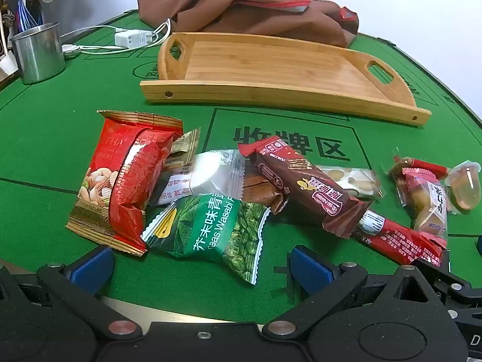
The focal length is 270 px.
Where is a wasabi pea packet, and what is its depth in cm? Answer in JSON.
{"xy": [212, 227], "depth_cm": 14.5}
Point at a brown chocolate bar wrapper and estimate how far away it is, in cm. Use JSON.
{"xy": [297, 179], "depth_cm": 15.5}
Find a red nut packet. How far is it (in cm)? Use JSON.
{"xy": [396, 242], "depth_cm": 14.4}
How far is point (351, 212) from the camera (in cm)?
14.0
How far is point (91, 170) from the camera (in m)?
0.16
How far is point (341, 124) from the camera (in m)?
0.27
